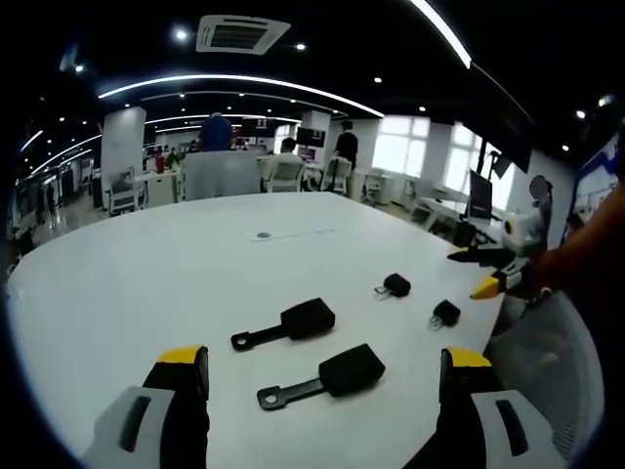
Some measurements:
Range to pixel (231, 152)? Measure in cm. Tell me briefly. I'd estimate 103.4 cm.
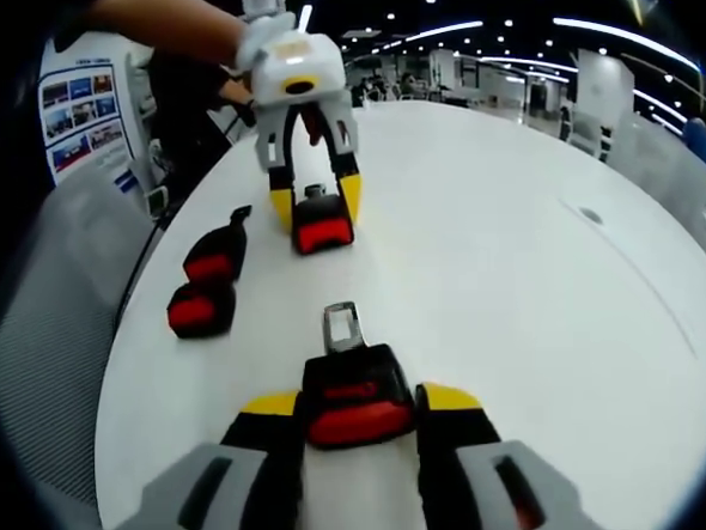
Range to pixel (348, 396)? Measure in cm. Tell me briefly. I'd estimate 9.5 cm.
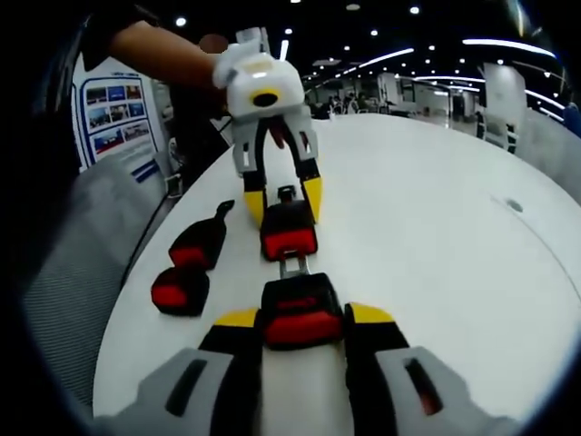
Range to pixel (267, 248)? Measure in cm. Tell me briefly. I'd estimate 17.1 cm.
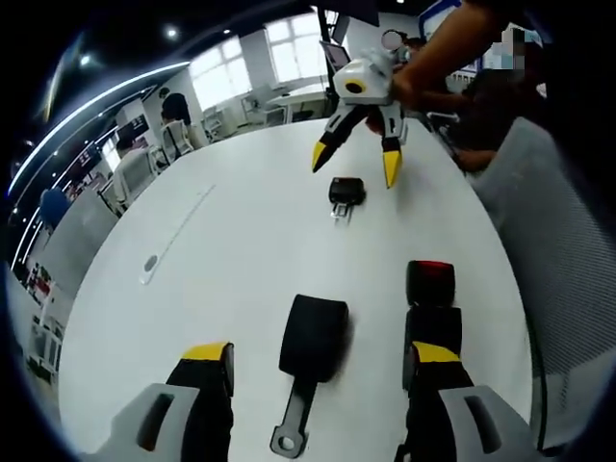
Range to pixel (399, 131)? Measure in cm. Tell me briefly. I'd estimate 23.1 cm.
